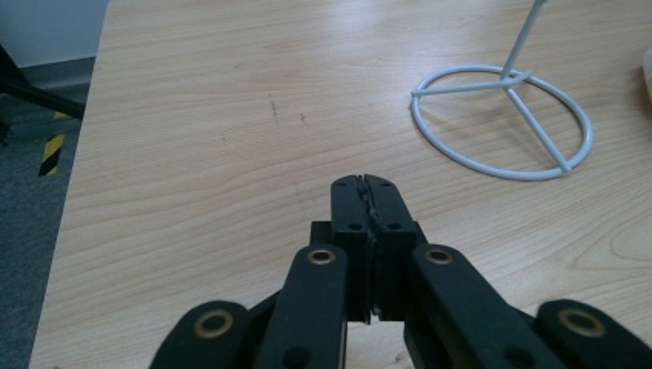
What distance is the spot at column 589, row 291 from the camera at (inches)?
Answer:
7.1 in
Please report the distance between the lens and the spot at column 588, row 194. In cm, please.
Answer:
22.1 cm
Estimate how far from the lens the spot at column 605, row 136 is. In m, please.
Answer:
0.257 m
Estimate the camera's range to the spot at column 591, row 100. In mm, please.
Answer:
285 mm
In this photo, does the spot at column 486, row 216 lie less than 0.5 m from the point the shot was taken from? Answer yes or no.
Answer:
Yes
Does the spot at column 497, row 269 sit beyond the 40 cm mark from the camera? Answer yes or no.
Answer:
No
